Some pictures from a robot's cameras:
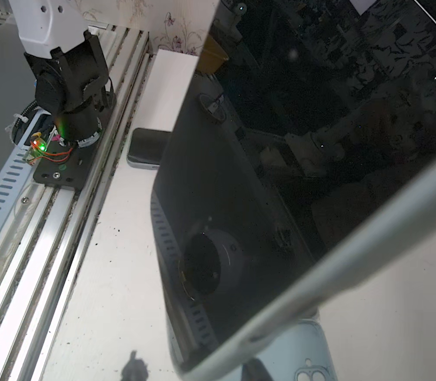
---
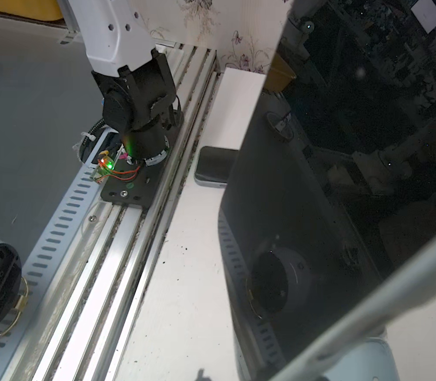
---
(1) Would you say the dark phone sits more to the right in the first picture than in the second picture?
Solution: No.
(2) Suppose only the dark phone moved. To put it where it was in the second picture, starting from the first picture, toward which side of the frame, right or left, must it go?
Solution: Right.
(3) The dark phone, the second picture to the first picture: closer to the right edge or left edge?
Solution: Left edge.
